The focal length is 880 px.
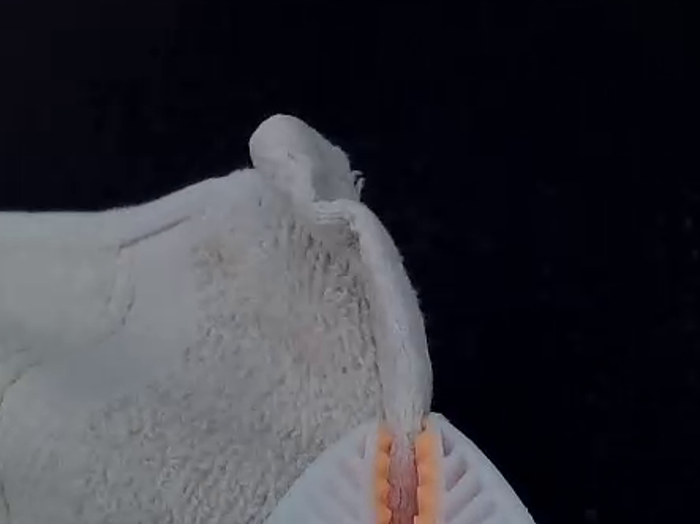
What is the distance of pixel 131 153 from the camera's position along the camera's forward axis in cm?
26.8

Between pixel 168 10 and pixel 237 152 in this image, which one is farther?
pixel 168 10

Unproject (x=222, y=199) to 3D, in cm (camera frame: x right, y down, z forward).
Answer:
(-2.7, -1.3, 18.2)

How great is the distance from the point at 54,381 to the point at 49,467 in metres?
0.020

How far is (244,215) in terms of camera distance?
17.6 centimetres

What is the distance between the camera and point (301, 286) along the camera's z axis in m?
0.162

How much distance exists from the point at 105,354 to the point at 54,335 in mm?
16

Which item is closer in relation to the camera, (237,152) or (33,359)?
(33,359)

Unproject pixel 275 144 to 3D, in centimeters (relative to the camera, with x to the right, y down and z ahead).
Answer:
(-1.4, -2.2, 15.8)

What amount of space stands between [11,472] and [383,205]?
11.6 centimetres

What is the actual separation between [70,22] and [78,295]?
177 millimetres

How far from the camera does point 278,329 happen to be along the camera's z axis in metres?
0.162

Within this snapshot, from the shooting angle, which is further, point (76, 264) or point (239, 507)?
point (76, 264)

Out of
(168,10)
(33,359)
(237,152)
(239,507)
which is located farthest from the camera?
(168,10)

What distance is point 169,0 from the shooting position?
0.303 metres

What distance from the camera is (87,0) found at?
32.4 centimetres

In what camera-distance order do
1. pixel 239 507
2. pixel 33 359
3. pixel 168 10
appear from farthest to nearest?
pixel 168 10 → pixel 33 359 → pixel 239 507

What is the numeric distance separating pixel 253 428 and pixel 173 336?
0.029 meters

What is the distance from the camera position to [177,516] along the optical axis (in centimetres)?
15.3

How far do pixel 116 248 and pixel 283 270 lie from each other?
4.8 centimetres

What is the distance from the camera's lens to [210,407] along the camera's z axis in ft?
0.527

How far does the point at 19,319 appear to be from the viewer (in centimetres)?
18.7

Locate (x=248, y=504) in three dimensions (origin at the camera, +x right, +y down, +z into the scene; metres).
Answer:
(-0.018, 0.043, 0.150)
